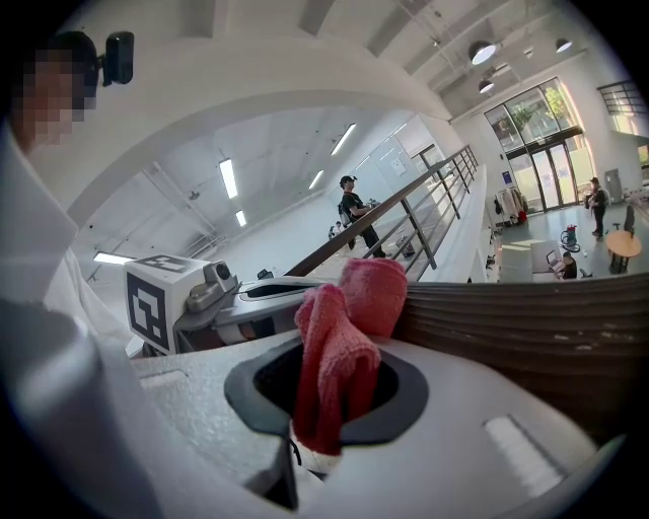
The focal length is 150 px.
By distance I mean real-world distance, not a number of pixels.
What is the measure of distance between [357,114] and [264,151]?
291.8 cm

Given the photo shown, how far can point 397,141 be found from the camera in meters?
3.482

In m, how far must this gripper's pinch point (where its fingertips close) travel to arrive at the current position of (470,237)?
2.247

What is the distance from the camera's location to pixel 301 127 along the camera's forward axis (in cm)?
320.3

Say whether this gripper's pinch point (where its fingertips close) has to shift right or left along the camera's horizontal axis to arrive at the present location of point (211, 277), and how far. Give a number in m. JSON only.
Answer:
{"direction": "left", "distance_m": 0.114}

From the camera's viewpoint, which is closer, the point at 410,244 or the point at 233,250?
the point at 410,244

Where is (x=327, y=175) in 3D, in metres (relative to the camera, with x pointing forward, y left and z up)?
(5.906, 0.122, 3.291)

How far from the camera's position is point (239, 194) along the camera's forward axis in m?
4.172

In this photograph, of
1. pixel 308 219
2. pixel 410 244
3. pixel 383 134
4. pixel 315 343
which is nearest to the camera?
pixel 315 343

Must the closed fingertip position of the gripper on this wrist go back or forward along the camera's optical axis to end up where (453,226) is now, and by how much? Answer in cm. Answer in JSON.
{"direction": "forward", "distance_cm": 172.3}

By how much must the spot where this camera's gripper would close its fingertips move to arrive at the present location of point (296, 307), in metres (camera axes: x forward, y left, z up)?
(0.015, 0.021, 0.010)

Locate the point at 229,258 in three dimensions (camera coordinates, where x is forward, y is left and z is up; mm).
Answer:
(4826, 3519, -120)

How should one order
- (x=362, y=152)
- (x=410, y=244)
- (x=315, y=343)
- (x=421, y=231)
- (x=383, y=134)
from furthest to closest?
(x=362, y=152)
(x=383, y=134)
(x=410, y=244)
(x=421, y=231)
(x=315, y=343)

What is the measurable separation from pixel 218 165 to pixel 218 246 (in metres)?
3.029

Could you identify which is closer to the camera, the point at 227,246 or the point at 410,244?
the point at 410,244

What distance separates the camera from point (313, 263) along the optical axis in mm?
905

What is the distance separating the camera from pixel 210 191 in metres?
3.124

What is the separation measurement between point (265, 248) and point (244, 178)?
7.894 feet

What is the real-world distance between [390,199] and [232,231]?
17.907ft

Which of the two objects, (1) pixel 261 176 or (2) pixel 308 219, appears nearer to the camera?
(1) pixel 261 176

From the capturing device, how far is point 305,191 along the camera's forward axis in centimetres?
588.6

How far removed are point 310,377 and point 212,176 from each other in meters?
4.266

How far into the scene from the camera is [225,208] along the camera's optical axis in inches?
169.19

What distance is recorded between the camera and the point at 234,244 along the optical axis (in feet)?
16.125

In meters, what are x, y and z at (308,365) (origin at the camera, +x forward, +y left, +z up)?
(0.071, 0.011, -0.059)

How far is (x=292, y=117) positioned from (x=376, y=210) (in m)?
3.411

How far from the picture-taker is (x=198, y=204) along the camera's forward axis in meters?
3.164
